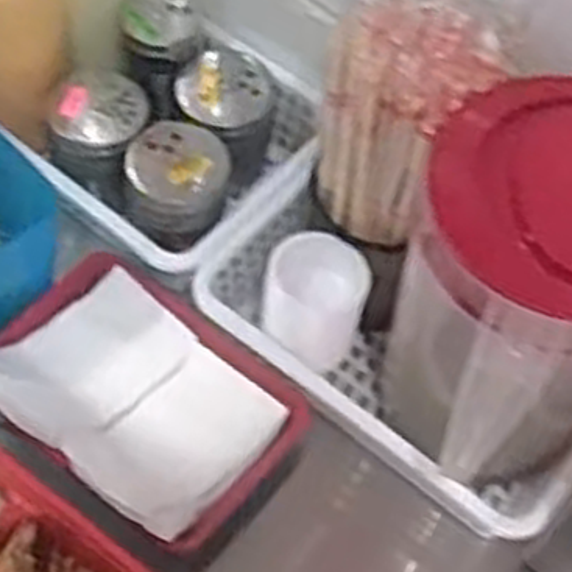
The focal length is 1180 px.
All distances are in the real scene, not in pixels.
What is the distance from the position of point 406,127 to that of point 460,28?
0.178ft

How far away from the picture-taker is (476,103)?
1.879ft

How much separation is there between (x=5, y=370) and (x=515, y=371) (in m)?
0.295

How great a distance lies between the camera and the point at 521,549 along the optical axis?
2.244 feet

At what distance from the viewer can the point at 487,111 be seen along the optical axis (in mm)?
567

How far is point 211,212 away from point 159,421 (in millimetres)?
136

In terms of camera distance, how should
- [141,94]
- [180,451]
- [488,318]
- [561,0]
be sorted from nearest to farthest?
[488,318] < [561,0] < [180,451] < [141,94]

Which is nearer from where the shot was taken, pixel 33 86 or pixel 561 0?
pixel 561 0

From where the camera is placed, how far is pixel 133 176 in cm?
72.5

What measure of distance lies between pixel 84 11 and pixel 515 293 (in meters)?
0.375

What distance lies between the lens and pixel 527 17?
61.2 centimetres

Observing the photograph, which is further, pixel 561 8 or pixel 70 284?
pixel 70 284

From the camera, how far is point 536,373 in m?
0.519

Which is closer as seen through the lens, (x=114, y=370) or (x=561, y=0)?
(x=561, y=0)

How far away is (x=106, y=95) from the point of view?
74.0 centimetres

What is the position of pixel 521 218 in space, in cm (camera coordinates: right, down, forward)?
(10.6, -3.0, 54.3)

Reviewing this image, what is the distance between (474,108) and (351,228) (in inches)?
5.10

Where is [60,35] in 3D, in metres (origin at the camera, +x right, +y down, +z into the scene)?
(-0.139, -0.154, 0.728)

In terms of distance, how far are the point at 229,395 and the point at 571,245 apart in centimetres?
24.8

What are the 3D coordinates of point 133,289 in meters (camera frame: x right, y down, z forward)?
(-0.095, 0.002, 0.728)

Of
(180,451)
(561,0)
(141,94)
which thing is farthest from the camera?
(141,94)

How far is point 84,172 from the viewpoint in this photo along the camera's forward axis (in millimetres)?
745

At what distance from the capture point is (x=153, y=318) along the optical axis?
2.368ft
